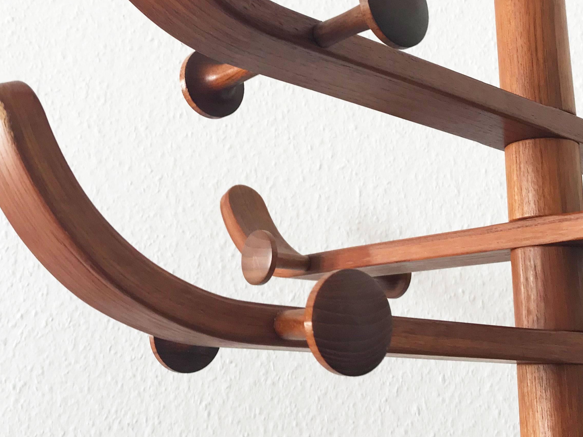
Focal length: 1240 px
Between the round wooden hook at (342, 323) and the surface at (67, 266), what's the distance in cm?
roughly 12.3 cm
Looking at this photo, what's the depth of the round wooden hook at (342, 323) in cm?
roughly 55.0 cm
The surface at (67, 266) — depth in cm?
roughly 53.0 cm
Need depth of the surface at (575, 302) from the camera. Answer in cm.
roughly 71.8 cm
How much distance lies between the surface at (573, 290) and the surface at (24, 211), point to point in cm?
roughly 34.3 cm
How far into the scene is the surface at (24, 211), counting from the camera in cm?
roughly 53.0 cm
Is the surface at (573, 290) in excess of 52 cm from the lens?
yes
